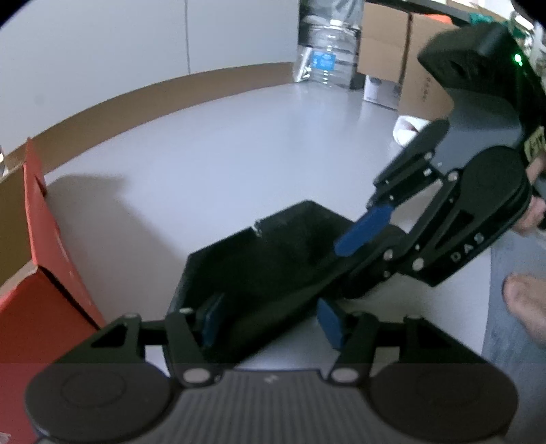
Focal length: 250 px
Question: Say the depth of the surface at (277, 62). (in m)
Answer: 0.637 m.

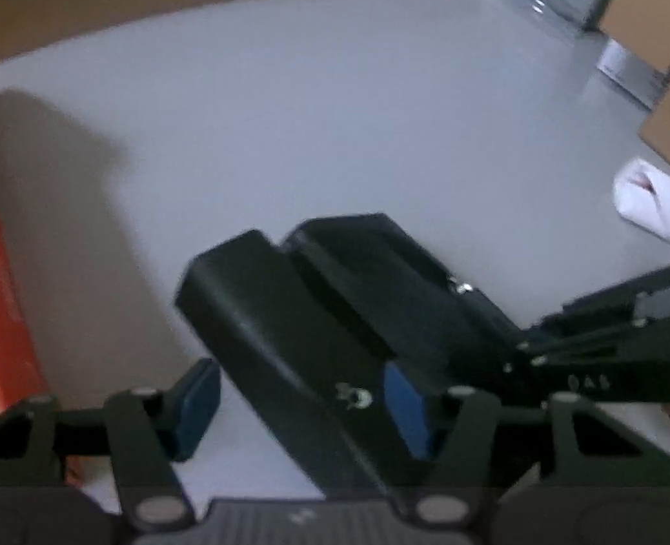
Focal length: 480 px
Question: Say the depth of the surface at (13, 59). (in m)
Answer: 0.412 m.

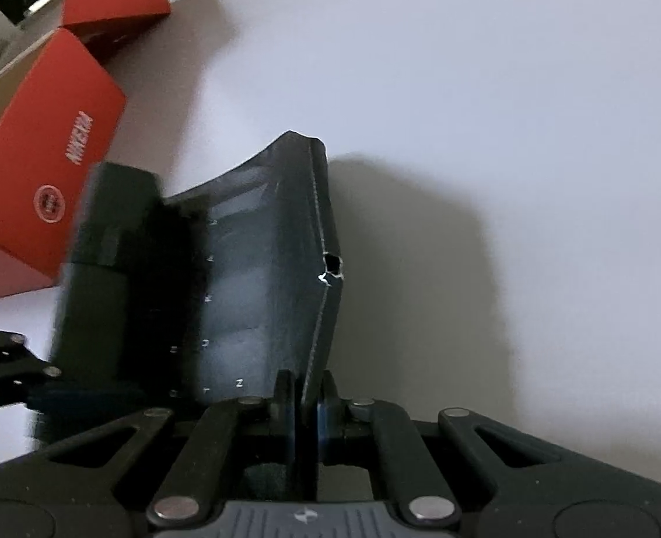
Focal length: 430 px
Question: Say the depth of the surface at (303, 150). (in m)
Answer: 0.164 m.

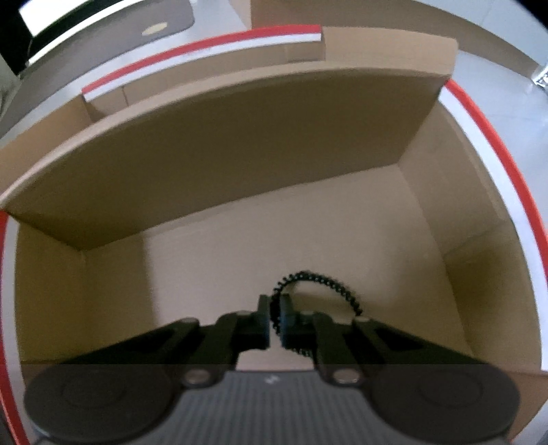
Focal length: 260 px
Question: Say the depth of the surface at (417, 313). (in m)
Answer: 0.161 m.

